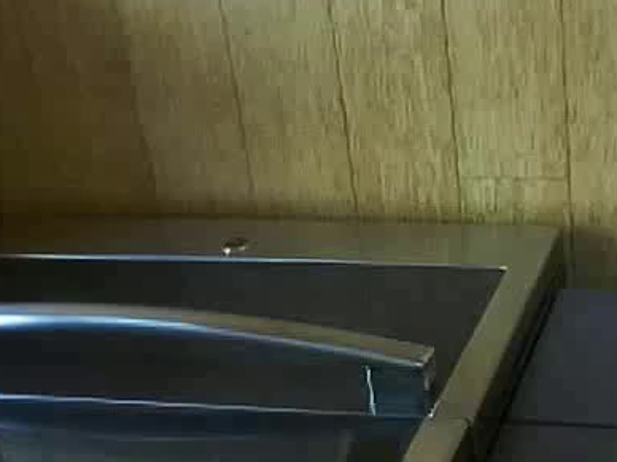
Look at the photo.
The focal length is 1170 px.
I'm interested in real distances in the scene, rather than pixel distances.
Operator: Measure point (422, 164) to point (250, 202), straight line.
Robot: 0.23 m
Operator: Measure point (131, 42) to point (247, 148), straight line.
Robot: 0.18 m
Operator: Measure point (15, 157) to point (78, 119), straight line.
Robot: 0.12 m
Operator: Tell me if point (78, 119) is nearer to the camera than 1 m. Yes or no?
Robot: no
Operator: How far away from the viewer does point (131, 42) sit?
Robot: 1.48 m
